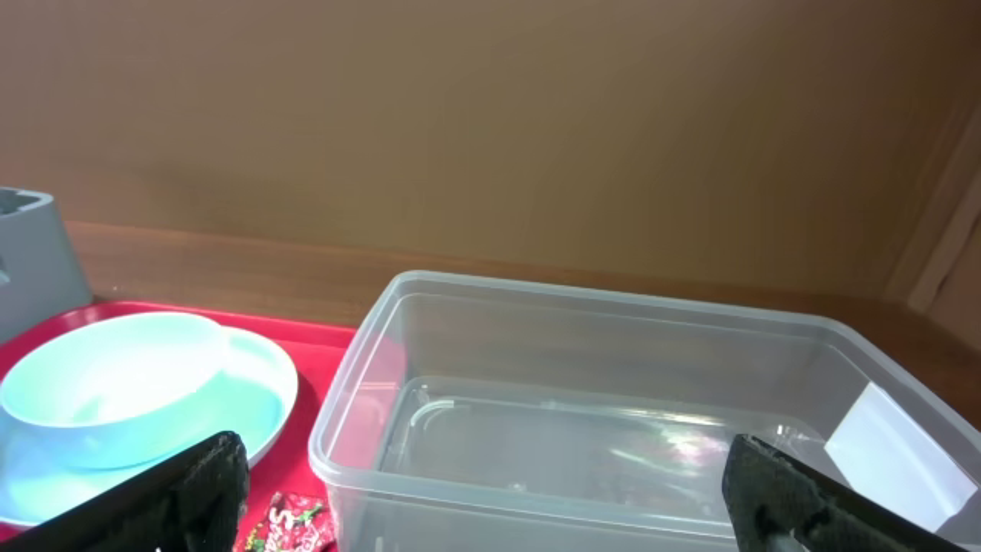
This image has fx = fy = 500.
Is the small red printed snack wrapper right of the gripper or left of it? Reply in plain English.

left

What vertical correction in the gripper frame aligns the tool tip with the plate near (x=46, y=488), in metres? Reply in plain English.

Shift 0.15 m down.

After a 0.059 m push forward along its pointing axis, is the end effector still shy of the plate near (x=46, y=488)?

Yep

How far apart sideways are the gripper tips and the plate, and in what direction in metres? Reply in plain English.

For the plate: 0.25 m to the left.

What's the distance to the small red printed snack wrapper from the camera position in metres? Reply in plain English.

About 0.26 m from the camera.

